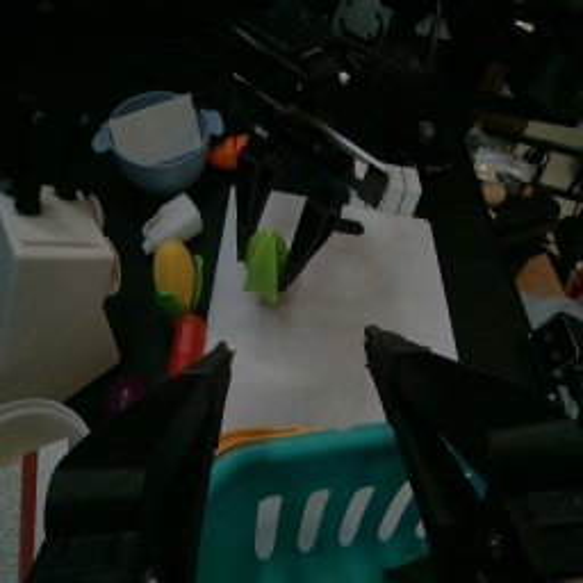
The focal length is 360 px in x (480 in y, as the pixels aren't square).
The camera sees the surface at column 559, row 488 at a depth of 7.3 cm.
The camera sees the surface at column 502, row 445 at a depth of 7.3 cm.
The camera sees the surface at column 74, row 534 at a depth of 6.8 cm.
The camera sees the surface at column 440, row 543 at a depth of 10.0 cm.
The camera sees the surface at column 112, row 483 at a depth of 6.9 cm.
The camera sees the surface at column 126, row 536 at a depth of 6.9 cm.
